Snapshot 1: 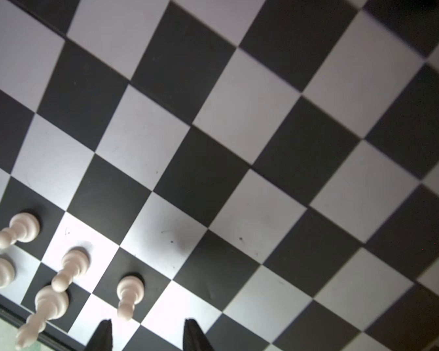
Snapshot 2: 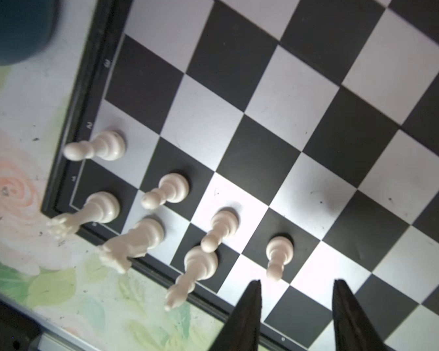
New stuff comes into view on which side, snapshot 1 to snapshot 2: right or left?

left

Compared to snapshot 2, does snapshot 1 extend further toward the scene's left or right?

right

